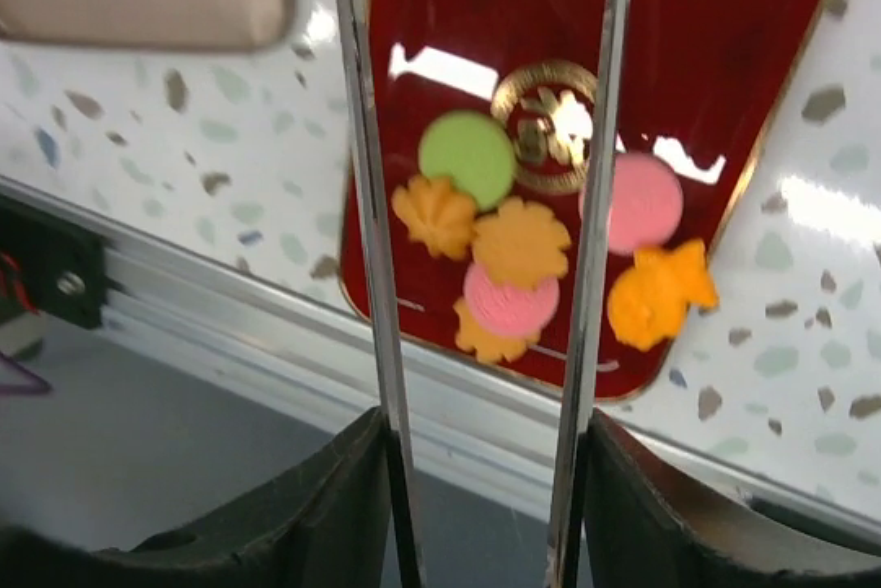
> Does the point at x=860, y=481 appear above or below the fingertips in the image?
Below.
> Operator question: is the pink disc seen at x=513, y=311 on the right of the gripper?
Yes.
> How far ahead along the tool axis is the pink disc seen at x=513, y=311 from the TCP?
About 124 millimeters.
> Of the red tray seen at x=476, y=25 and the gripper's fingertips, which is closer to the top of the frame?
The red tray seen at x=476, y=25.
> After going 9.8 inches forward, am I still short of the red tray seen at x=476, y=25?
No.
